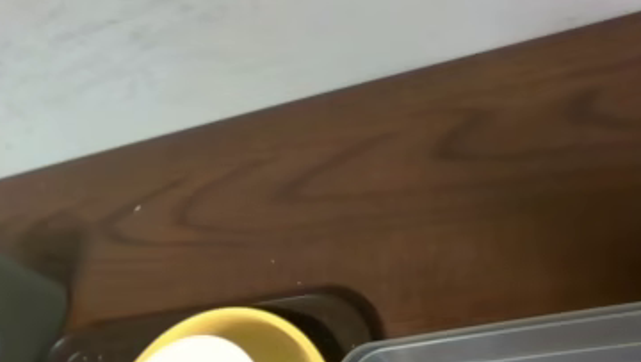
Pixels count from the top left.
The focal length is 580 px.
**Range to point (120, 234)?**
Roughly 53.6 cm.

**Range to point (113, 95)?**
Roughly 55.4 cm.

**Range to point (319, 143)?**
Roughly 50.5 cm.

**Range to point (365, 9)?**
Roughly 46.6 cm.

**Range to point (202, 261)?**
Roughly 47.9 cm.

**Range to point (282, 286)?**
Roughly 43.5 cm.

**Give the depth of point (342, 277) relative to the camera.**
Roughly 42.0 cm.

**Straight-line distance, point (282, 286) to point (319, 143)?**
Roughly 13.5 cm.

